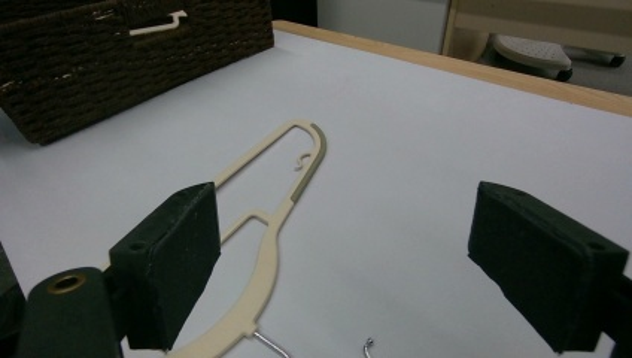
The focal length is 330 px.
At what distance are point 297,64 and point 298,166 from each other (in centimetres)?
24.3

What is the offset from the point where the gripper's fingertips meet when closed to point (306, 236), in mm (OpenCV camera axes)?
(-16, 39, 141)

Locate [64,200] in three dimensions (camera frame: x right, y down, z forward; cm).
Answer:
(-23.7, 2.1, 30.4)

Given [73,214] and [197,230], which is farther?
[73,214]

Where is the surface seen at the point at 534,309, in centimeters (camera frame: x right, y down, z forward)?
(5.2, 3.1, 7.6)

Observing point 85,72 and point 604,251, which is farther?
point 85,72

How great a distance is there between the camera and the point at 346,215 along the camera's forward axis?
26.6 cm

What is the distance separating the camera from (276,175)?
1.012ft

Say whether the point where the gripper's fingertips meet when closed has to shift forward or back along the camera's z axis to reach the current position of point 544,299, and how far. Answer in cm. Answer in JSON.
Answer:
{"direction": "back", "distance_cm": 3.9}

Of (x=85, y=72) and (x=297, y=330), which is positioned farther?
(x=85, y=72)

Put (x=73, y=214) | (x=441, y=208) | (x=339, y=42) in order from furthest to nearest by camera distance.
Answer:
(x=339, y=42), (x=73, y=214), (x=441, y=208)

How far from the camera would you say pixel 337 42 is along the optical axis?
59.1 cm

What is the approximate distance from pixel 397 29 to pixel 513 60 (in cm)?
61.9

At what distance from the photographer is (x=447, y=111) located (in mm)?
369

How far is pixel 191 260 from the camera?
80mm

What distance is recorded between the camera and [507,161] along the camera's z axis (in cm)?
29.9

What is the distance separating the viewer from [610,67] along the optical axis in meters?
1.61

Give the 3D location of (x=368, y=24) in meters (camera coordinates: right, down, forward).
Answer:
(0.265, -0.764, 1.600)

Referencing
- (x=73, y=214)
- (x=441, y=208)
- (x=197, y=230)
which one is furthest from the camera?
(x=73, y=214)

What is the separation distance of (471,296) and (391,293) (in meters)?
0.05

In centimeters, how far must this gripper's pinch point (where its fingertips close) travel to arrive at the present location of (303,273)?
13.3

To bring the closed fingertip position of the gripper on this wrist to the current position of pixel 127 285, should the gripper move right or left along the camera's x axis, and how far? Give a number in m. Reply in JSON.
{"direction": "left", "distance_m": 0.047}

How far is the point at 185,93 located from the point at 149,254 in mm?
436

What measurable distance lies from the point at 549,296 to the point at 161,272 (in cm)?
8.5

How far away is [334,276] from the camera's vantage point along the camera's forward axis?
8.87 inches

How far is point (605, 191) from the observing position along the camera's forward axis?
10.38 inches

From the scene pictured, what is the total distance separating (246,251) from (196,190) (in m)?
0.17
